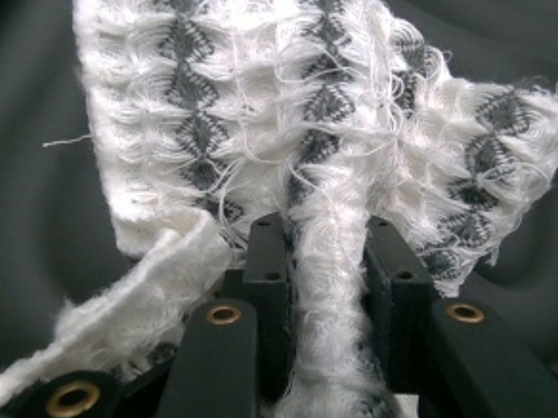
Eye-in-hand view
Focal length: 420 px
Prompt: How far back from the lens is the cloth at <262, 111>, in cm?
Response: About 10.4 cm

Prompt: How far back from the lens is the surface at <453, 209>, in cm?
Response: About 13.3 cm

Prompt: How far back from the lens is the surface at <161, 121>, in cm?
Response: About 10.6 cm

